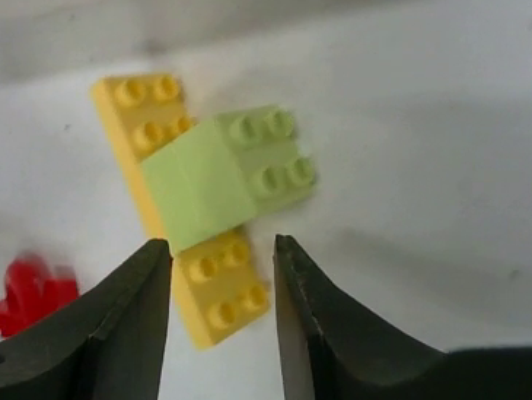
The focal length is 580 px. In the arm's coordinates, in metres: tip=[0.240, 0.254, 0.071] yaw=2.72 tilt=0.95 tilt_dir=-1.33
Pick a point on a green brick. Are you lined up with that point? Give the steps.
Green brick: at (233, 170)
Going straight down, the gripper lands at: (319, 215)
Gap right in the picture ~ -0.008 m
Gap up in the picture ~ 0.018 m
Picture right, in the arm's axes = (cos(yaw), sin(yaw)) = (cos(2.72), sin(2.72)) = (-0.912, 0.409)
Picture up, in the arm's axes = (-sin(yaw), cos(yaw)) = (-0.409, -0.912)
Move = gap right * picture right + gap up * picture up = -0.008 * (-0.912, 0.409) + 0.018 * (-0.409, -0.912) = (0.000, -0.020) m
New position = tip + move = (0.240, 0.254) + (0.000, -0.020) = (0.240, 0.234) m
Distance to move = sqrt(0.000**2 + (-0.020)**2) = 0.02000 m
Lined up (within 0.02 m)? 0.02000 >= 0.02, so no
